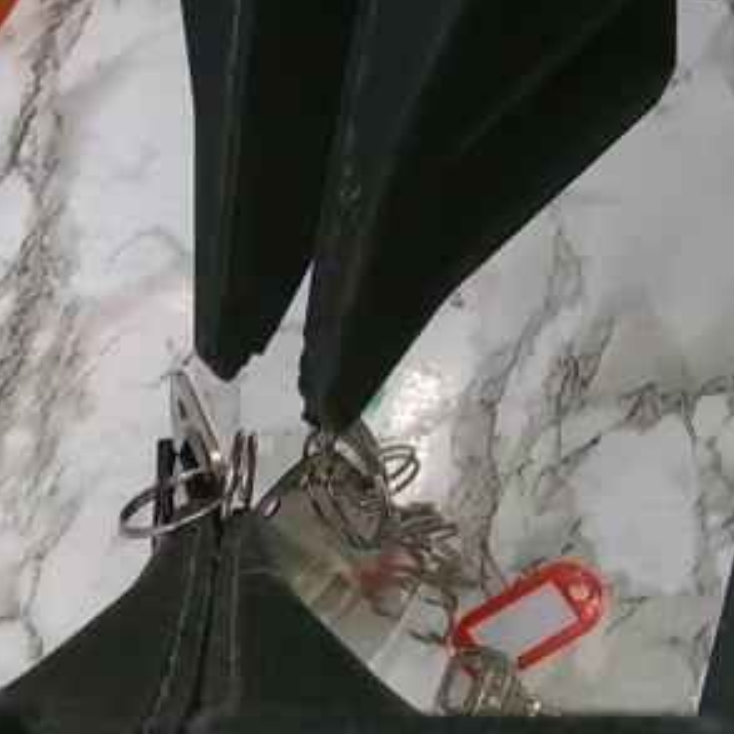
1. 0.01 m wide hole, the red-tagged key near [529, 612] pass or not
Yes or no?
No.
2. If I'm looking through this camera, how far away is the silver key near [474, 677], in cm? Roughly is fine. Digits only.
29
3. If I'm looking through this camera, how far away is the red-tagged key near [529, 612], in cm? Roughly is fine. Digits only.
30
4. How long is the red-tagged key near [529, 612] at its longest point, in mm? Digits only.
42
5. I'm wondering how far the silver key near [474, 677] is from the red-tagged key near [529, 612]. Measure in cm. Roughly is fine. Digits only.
3
